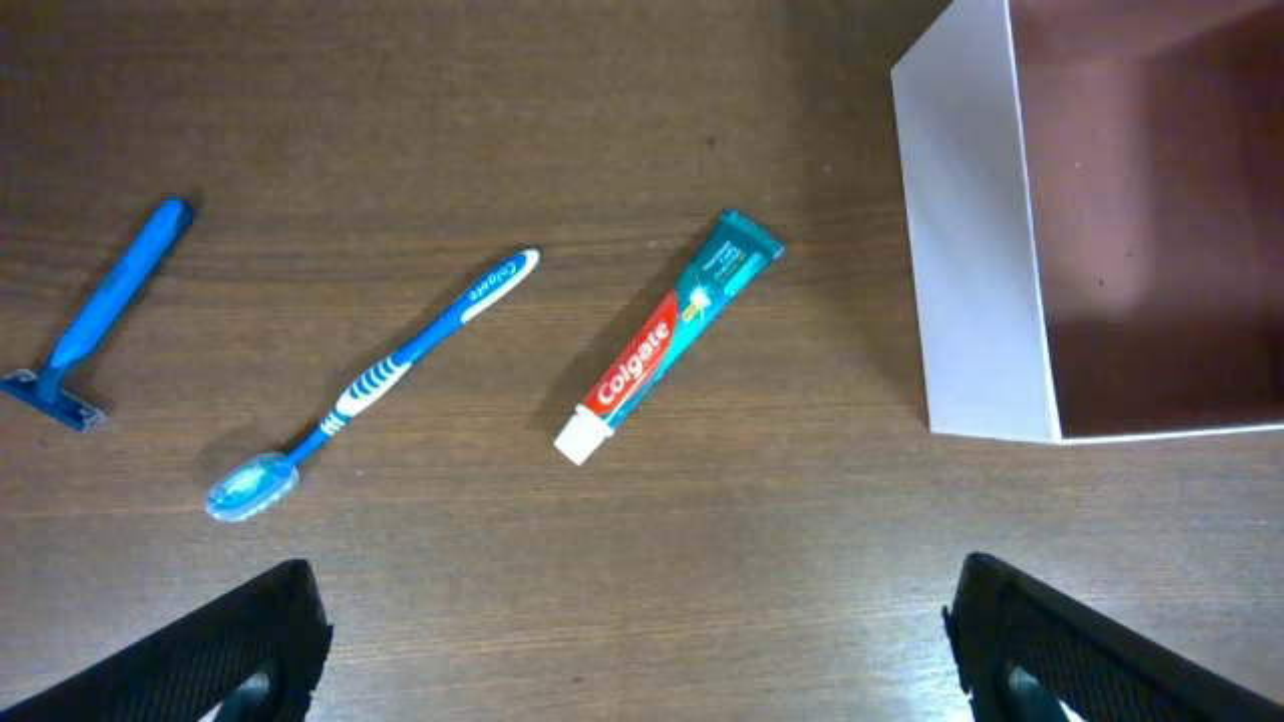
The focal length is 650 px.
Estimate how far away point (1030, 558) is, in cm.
32.8
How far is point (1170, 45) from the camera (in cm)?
33.0
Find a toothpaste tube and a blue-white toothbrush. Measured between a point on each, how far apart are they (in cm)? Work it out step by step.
Toothpaste tube: pixel (737, 251), depth ≈ 31.7 cm
Blue-white toothbrush: pixel (261, 482), depth ≈ 28.8 cm
Difference in the image plane ≈ 24.1 cm
Depth difference = 31.7 − 28.8 = 2.9 cm
Distance = √(difference in the image plane² + depth difference²) = √(24.1² + 2.9²) = 24.3 cm
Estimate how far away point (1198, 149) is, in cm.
34.5
